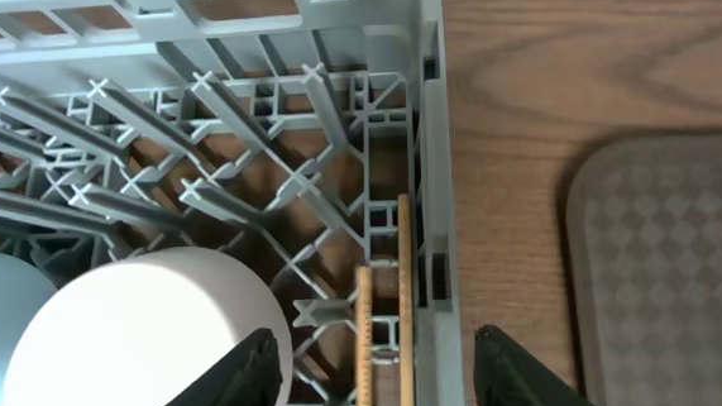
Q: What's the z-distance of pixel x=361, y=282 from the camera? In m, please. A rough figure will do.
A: 0.23 m.
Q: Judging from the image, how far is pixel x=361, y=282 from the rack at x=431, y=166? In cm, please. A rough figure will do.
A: 9 cm.
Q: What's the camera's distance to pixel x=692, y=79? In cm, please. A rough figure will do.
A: 26 cm.
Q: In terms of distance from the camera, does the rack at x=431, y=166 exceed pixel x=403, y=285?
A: No.
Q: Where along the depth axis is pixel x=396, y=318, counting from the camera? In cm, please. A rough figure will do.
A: 23 cm.
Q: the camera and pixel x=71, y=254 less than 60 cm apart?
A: Yes.
